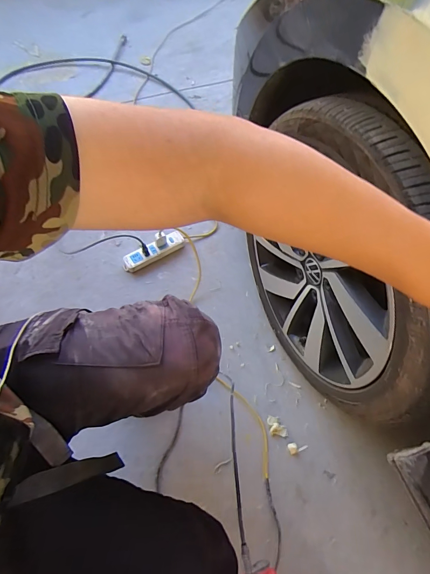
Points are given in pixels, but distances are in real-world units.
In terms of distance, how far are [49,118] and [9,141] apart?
0.087 feet

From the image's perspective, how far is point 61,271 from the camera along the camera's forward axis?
993 mm

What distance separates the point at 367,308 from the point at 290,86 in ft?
1.308

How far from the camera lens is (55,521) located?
488 mm

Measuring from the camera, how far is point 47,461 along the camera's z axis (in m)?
0.476

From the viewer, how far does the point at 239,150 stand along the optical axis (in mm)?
222

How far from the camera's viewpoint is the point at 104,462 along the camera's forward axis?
0.575 meters

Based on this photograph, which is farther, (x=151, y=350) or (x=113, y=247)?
(x=113, y=247)

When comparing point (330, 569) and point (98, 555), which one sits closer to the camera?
point (98, 555)

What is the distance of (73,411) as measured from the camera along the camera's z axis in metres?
0.474

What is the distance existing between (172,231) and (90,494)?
73.0 cm

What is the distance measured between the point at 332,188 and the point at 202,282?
0.782 metres

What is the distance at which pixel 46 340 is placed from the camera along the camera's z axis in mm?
456

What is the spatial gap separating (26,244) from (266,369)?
751 mm

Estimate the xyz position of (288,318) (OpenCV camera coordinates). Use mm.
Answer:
(189, 80, 840)

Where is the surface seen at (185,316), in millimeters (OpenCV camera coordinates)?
(-41, 41, 453)

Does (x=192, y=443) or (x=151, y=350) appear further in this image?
(x=192, y=443)

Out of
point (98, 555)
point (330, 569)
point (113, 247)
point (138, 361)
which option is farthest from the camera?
point (113, 247)

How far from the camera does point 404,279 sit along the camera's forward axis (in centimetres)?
26.5

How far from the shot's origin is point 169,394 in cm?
44.2

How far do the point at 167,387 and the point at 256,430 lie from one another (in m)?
0.473

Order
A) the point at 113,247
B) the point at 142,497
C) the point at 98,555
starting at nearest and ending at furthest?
the point at 98,555 → the point at 142,497 → the point at 113,247

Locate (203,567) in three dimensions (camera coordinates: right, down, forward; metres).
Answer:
(-0.017, 0.420, 0.489)
